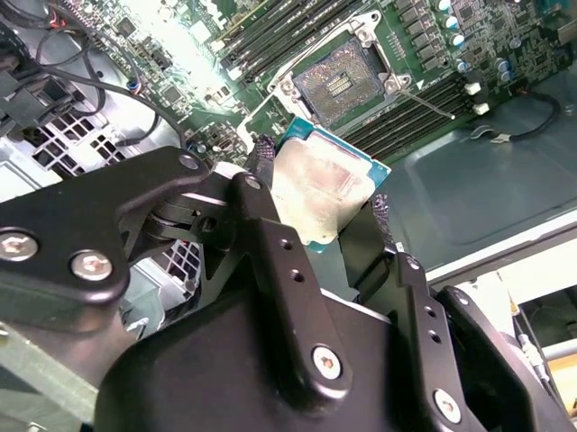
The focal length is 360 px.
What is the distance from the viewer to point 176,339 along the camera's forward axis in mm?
60

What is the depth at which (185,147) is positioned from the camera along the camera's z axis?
0.307 metres

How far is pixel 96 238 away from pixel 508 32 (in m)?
0.320

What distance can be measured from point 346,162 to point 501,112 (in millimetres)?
227

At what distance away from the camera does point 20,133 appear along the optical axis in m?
0.258

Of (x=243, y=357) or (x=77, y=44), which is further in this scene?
(x=77, y=44)

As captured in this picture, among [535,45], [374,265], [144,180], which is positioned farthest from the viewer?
[535,45]

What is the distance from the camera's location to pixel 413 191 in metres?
0.294

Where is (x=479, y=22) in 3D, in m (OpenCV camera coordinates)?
(0.144, -0.144, 0.265)

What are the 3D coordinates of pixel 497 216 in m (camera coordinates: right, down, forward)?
(0.134, 0.001, 0.226)

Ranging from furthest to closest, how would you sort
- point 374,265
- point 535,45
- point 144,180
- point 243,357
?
point 535,45 > point 374,265 > point 144,180 > point 243,357

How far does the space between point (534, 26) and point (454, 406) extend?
0.307 metres

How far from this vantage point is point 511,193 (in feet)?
0.766

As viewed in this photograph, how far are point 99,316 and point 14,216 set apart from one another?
25 mm

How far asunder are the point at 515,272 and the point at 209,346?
18.80 inches

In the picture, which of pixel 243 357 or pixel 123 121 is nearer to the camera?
pixel 243 357

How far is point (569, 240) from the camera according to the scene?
193 millimetres

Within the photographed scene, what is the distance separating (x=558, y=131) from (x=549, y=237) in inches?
3.83

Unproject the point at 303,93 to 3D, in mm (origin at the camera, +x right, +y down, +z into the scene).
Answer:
(14, -101, 296)

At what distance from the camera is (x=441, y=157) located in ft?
1.004

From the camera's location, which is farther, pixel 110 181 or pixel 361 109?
pixel 361 109

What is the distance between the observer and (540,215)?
20.9cm

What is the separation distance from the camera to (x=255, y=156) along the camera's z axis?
137 mm
